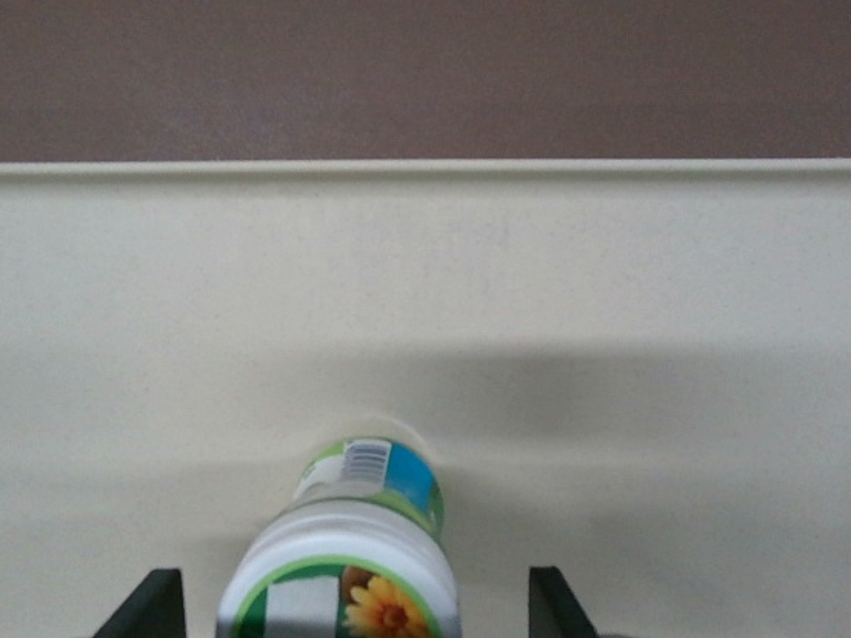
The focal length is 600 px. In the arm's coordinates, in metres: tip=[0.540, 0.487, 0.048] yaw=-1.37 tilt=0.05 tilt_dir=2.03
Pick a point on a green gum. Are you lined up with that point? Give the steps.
Green gum: at (345, 632)
Going straight down, the gripper lands at: (359, 573)
Gap right in the image ~ 0.000 m
Gap up in the image ~ 0.001 m
Image right, in the arm's axes = (cos(yaw), sin(yaw)) = (cos(-1.37), sin(-1.37)) = (0.199, -0.980)
Image up, in the arm's axes = (-sin(yaw), cos(yaw)) = (0.980, 0.199)
Move = gap right * image right + gap up * image up = 0.000 * (0.199, -0.980) + 0.001 * (0.980, 0.199) = (0.001, 0.000) m
New position = tip + move = (0.540, 0.487) + (0.001, 0.000) = (0.541, 0.487) m
Distance to move = sqrt(0.001**2 + 0.000**2) = 0.001 m
Lined up (within 0.02 m)? 0.001 < 0.02, so yes
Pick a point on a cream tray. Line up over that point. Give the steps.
Cream tray: at (128, 309)
Going straight down, the gripper lands at: (359, 573)
Gap right in the image ~ -0.083 m
Gap up in the image ~ 0.068 m
Image right, in the arm's axes = (cos(yaw), sin(yaw)) = (cos(-1.37), sin(-1.37)) = (0.199, -0.980)
Image up, in the arm's axes = (-sin(yaw), cos(yaw)) = (0.980, 0.199)
Move = gap right * image right + gap up * image up = -0.083 * (0.199, -0.980) + 0.068 * (0.980, 0.199) = (0.050, 0.095) m
New position = tip + move = (0.540, 0.487) + (0.050, 0.095) = (0.590, 0.582) m
Distance to move = sqrt(0.050**2 + 0.095**2) = 0.107 m
Already lined up (within 0.02 m)? 0.107 >= 0.02, so no
